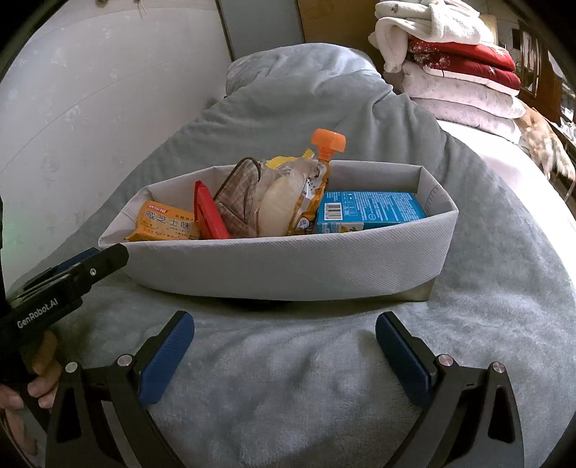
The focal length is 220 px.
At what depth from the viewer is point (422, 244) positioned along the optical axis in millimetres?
122

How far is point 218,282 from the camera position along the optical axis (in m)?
0.154

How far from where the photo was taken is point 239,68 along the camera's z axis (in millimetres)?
614

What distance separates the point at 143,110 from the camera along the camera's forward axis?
521mm

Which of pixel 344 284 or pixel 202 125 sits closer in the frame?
pixel 344 284

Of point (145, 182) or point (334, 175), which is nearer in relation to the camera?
point (334, 175)

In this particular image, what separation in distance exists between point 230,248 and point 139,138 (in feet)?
2.308

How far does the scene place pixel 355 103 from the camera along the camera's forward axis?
1.117ft

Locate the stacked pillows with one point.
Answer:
(464, 83)

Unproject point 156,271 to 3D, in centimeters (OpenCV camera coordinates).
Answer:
(-10.4, 1.8, 16.0)

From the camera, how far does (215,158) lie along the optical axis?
350mm

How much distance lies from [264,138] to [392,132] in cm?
22.6

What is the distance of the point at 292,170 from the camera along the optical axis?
0.196m

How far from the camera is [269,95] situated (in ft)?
1.223

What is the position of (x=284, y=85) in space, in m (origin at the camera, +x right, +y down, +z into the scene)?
(0.002, -0.343, 0.374)

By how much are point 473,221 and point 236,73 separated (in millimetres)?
840

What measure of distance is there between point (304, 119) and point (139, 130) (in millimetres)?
556

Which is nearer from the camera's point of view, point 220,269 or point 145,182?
point 220,269
